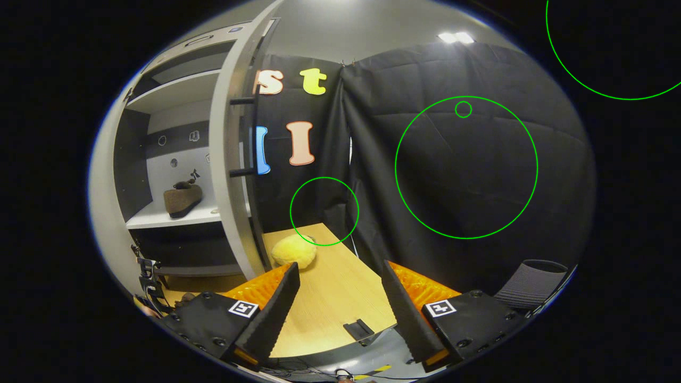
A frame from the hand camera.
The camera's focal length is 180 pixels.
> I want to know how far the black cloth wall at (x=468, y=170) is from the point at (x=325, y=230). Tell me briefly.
Close to 79.5 cm.
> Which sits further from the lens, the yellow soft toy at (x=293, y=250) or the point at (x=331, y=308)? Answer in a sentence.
The farther one is the yellow soft toy at (x=293, y=250).
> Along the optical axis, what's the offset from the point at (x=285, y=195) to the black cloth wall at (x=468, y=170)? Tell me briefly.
Close to -45.9 cm.
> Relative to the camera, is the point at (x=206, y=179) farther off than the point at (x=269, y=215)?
no
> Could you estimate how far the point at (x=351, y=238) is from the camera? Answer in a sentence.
That's 109.9 cm.
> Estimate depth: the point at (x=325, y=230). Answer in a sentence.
The point at (x=325, y=230) sits about 93.7 cm away.
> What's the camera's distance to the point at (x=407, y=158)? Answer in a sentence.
It's 74.6 cm away.
